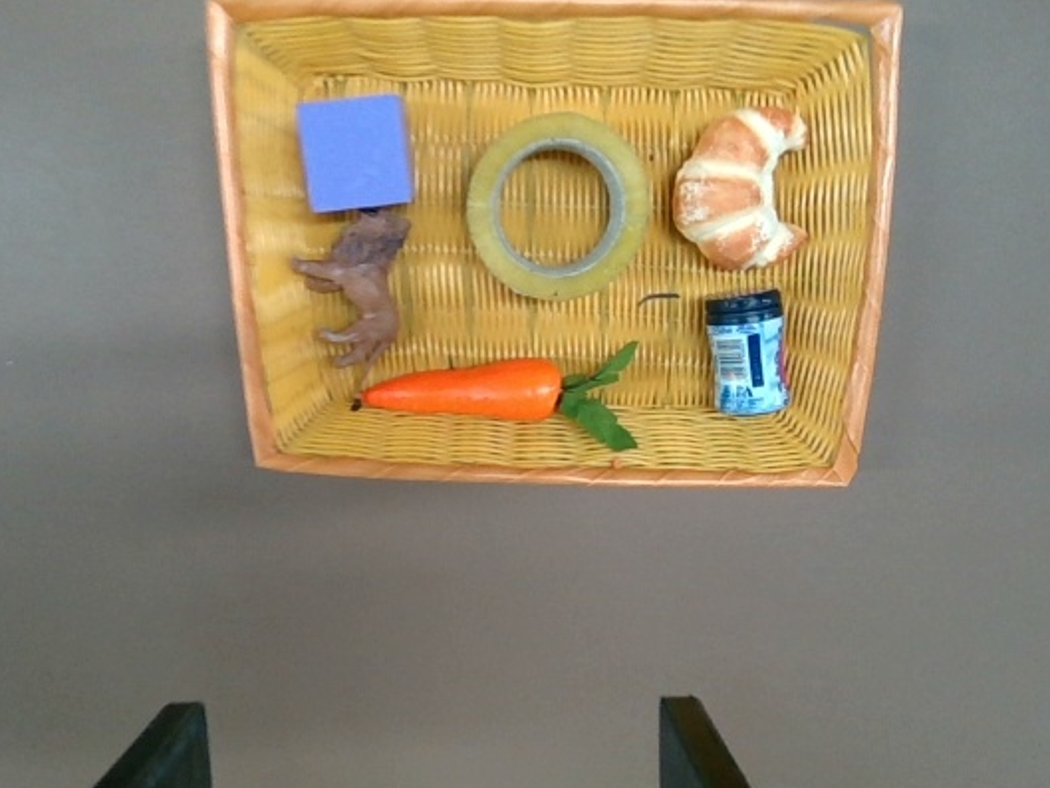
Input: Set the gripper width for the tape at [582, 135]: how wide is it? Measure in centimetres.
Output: 11.2
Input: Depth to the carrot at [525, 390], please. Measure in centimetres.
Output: 51.3
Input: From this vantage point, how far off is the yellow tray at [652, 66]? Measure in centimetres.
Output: 47.2
